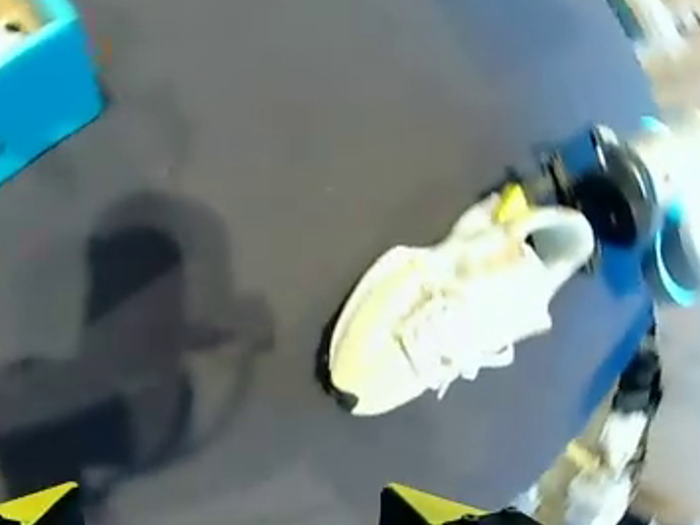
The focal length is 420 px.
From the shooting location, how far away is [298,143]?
35.7cm

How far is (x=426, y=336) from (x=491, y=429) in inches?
9.27

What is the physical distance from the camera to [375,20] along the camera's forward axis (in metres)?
0.401

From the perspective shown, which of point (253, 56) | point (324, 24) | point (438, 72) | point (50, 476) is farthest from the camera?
point (438, 72)

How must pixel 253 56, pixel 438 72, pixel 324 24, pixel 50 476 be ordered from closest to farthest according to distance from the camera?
pixel 50 476 < pixel 253 56 < pixel 324 24 < pixel 438 72

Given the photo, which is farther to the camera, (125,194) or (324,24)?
(324,24)

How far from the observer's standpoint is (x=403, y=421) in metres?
0.402

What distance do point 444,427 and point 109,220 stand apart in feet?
1.277

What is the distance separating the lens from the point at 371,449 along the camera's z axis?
38.6 cm

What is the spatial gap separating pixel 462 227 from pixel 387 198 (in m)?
0.086

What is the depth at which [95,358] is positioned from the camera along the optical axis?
277 mm

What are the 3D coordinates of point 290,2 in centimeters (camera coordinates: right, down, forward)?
(-3.9, -26.2, 36.0)

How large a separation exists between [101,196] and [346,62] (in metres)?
0.260

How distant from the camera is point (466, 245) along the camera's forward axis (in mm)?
361

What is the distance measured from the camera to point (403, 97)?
408 millimetres

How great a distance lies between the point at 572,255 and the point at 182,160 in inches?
14.36

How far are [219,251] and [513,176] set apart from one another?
35.5 cm

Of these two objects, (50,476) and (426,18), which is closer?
(50,476)

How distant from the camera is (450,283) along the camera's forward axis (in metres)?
0.331

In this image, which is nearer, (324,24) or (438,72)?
(324,24)

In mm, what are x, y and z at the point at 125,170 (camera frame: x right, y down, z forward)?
(-172, -79, 292)

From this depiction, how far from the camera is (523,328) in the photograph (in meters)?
0.323

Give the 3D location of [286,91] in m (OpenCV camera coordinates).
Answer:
(-0.048, -0.155, 0.354)
